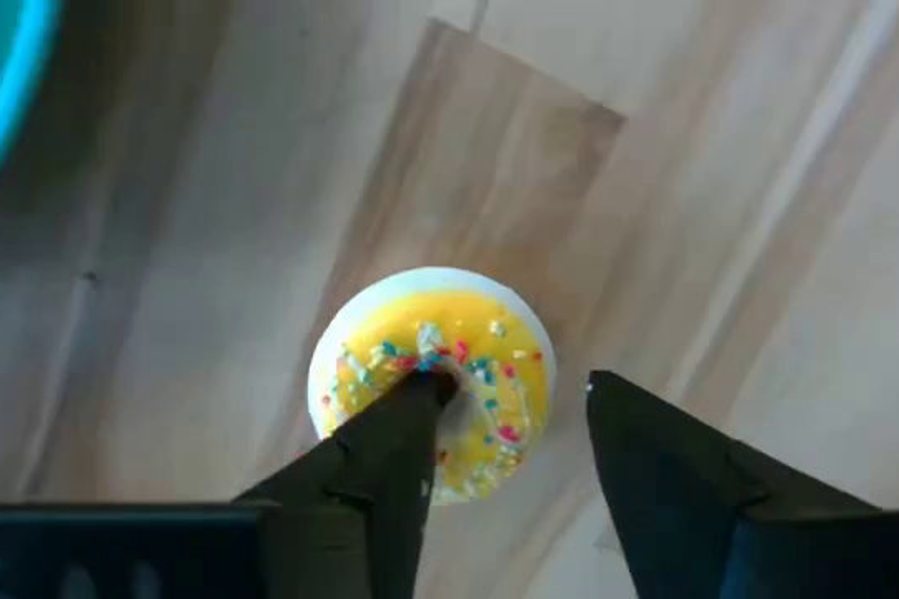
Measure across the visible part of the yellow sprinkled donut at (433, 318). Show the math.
Physical size ≈ 4.4 cm
Opposite edges: (336, 318), (538, 434)
Apparent size = √((538 − 336)² + (434 − 318)²) = 233 px
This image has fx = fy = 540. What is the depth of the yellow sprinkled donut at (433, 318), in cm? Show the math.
Depth = focal length × physical size / apparent size = 540 × 4.4 / 233 = 10.2 cm
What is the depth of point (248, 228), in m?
0.106
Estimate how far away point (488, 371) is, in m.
0.099
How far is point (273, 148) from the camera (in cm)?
10.3
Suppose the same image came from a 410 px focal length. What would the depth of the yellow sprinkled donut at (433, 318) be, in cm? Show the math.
Depth = focal length × physical size / apparent size = 410 × 4.4 / 233 = 7.7 cm
